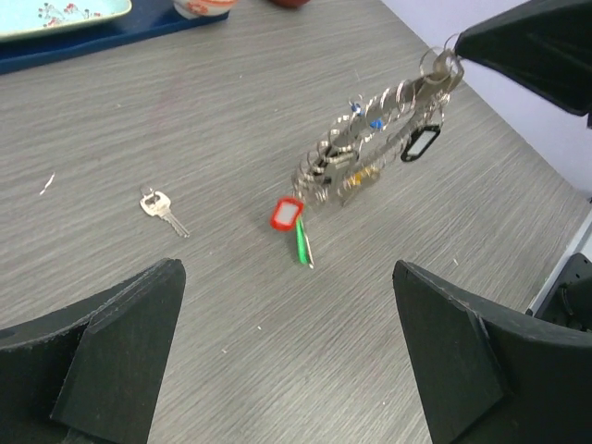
> Relative to the plain silver key seen at (154, 203), is steering to the left a move away from or toward it?
toward
> Which gripper side, left or right, should face the plain silver key seen at (154, 203) for a sideways push, as the camera sees it?
left
